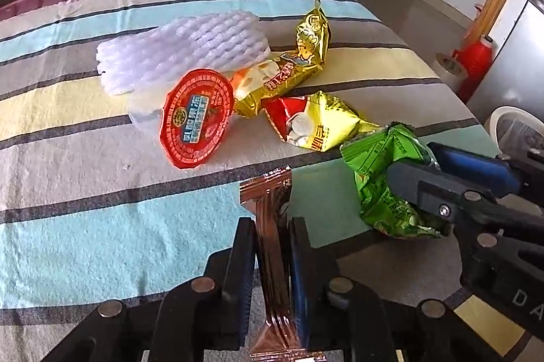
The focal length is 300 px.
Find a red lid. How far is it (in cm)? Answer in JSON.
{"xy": [198, 108], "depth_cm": 13.2}
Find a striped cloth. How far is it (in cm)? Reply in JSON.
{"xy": [29, 208], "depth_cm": 11.2}
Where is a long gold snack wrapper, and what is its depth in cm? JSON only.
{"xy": [267, 79], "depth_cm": 16.8}
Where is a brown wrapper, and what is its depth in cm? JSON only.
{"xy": [278, 350], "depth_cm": 8.5}
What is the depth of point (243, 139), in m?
0.162
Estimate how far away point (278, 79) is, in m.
0.170
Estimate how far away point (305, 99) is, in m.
0.154
